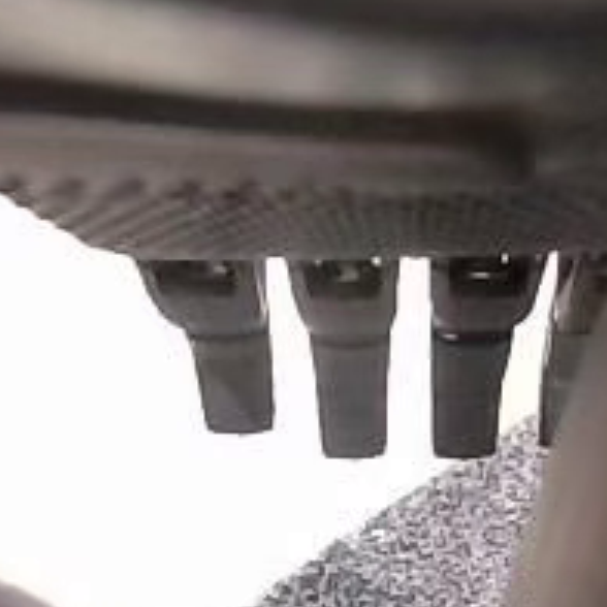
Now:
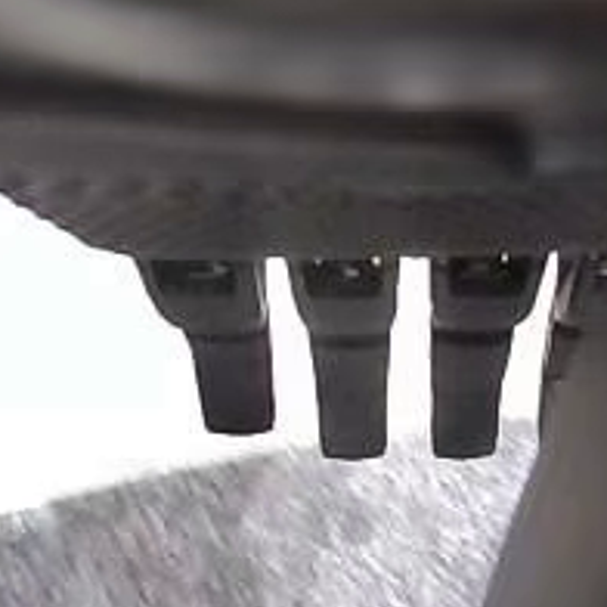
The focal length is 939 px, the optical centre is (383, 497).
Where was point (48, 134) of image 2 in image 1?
on the gripper
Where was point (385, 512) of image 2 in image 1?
out of view
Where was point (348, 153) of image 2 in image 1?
on the gripper
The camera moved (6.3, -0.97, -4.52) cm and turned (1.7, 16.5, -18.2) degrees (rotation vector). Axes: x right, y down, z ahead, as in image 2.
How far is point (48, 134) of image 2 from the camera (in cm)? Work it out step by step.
Same point in image 1: it moves with the camera, so can't triangulate
Depth ~ 6.2 cm
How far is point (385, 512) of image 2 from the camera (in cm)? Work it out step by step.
Same point in image 1: out of view, so can't triangulate
Depth ~ 54.9 cm
